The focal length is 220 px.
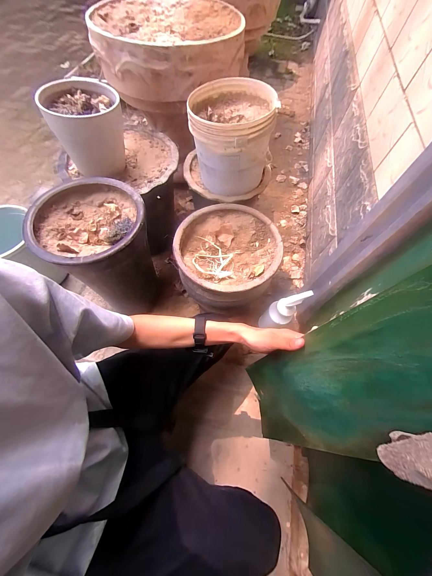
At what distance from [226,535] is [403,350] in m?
0.488

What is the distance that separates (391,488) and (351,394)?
0.890 ft

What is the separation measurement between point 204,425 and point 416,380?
67.5 cm

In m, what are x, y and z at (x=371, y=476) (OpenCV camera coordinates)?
(0.324, 0.392, 0.461)

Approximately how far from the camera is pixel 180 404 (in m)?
0.773

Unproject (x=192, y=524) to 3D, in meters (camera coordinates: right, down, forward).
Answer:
(-0.045, 0.457, 0.430)

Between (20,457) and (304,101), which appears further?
(304,101)

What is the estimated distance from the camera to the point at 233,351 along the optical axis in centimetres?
87.9

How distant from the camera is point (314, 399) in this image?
1.319 feet

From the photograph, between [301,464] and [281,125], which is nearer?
[301,464]

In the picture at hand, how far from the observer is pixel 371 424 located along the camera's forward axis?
1.012 ft

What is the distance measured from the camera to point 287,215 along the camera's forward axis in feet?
3.879

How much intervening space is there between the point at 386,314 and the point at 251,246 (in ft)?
1.599

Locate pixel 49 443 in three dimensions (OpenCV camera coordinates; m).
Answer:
(-0.189, 0.177, 0.252)

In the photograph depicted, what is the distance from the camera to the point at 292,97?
1.735 meters

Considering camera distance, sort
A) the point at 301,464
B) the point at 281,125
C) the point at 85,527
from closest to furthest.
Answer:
1. the point at 85,527
2. the point at 301,464
3. the point at 281,125

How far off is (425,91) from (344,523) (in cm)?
90.5

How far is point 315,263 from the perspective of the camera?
0.927 meters

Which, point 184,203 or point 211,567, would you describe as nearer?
point 211,567

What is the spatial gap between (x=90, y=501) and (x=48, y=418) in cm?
23.7

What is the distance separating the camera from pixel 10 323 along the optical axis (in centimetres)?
23.1

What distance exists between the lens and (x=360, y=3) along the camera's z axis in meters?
1.032

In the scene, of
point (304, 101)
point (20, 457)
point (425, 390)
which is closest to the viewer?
point (20, 457)
